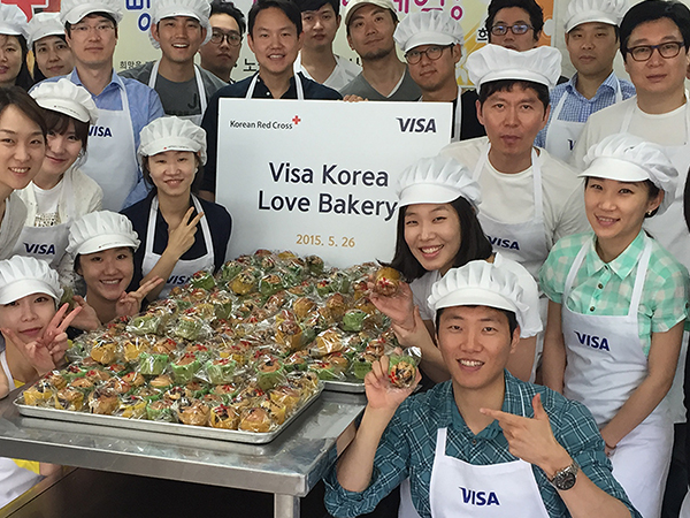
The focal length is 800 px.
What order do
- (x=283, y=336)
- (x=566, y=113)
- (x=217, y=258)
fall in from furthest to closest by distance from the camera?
(x=566, y=113), (x=217, y=258), (x=283, y=336)

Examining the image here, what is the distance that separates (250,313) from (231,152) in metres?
0.88

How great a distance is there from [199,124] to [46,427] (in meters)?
2.28

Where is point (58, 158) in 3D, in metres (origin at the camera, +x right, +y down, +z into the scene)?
(-1.01, -0.35, 2.81)

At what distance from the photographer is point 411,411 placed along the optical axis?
1.94 m

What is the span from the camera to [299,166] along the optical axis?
3.01 metres

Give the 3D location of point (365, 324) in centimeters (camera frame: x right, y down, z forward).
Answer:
(6, 19, 236)

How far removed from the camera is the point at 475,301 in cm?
184

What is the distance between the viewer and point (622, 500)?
69.0 inches

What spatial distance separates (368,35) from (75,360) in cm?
238

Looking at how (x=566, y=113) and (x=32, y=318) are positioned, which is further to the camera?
(x=566, y=113)

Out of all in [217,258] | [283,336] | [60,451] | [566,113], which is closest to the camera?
[60,451]

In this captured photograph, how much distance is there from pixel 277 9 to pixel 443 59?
2.40 feet

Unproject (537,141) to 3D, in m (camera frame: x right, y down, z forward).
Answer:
(0.87, -0.53, 3.64)

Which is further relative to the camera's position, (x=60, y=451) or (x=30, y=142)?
(x=30, y=142)

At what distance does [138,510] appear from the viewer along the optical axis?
2381mm

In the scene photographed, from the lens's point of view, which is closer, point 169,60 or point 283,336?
point 283,336

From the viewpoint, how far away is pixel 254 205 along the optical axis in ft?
10.1

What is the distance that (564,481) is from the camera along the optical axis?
5.50ft

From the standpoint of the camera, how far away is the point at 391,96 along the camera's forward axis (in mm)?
3972

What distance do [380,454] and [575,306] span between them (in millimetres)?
791

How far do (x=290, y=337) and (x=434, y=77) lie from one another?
5.55 feet

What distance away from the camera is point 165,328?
2271mm
